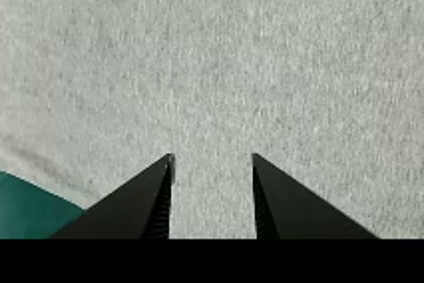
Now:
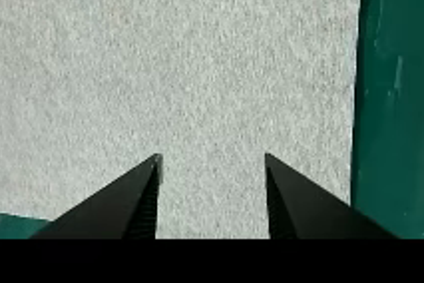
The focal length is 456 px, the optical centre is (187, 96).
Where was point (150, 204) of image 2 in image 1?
on the gripper
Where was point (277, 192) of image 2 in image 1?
on the gripper
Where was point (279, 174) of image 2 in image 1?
on the gripper
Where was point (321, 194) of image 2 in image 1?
on the gripper
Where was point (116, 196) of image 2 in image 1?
on the gripper
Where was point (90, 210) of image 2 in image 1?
on the gripper
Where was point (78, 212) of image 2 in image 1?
on the gripper
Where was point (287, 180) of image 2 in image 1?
on the gripper
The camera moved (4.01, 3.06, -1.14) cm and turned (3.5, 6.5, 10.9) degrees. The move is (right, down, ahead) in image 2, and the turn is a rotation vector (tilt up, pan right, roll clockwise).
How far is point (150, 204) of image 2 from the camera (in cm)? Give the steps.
In image 1: it moves with the camera, so can't triangulate
Depth ≈ 14.9 cm
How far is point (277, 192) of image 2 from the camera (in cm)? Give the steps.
In image 1: it moves with the camera, so can't triangulate
Depth ≈ 14.0 cm
